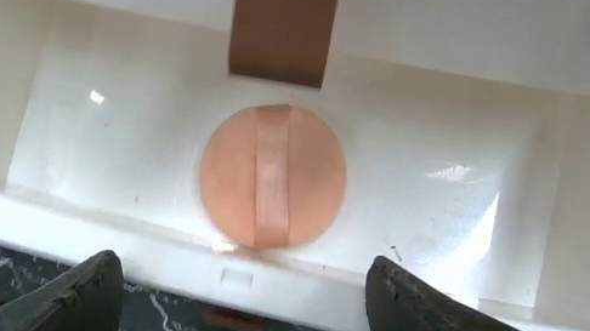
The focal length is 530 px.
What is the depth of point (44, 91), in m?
0.233
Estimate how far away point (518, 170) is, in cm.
22.3
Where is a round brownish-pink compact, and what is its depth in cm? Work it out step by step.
Position in the image: (272, 175)
Opposite edges: (200, 176), (345, 176)
Apparent size = 345 − 200 = 145 px
Actual size ≈ 6.0 cm
Distance = focal length × actual size / apparent size = 530 × 6.0 / 145 = 21.9 cm
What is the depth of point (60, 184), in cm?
22.9
